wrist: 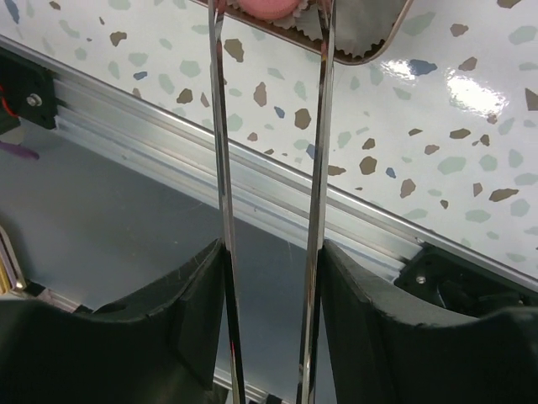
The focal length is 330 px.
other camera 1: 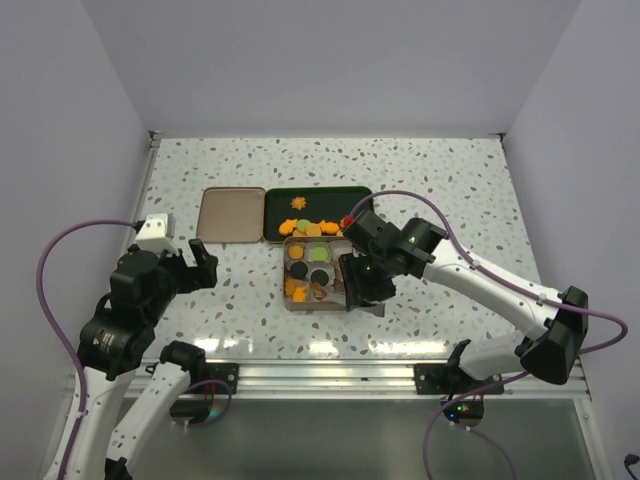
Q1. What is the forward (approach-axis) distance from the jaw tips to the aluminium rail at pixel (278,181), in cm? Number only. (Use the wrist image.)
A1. 15.0

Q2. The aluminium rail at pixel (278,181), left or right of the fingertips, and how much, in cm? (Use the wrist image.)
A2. 0.4 right

